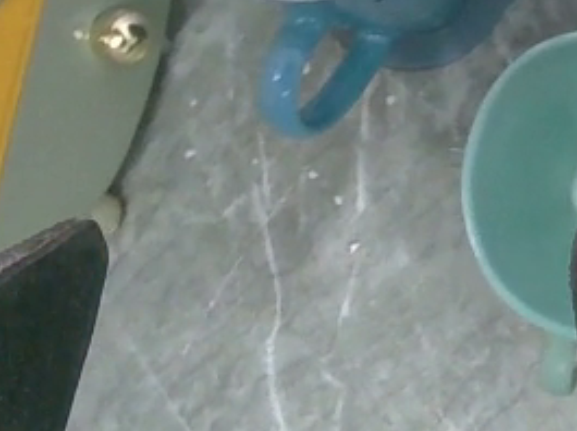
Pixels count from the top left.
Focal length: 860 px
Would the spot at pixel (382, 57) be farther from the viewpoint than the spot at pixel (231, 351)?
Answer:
no
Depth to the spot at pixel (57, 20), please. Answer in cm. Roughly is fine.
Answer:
31 cm
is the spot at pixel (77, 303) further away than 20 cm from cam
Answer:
no
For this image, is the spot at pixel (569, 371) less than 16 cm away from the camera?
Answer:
no
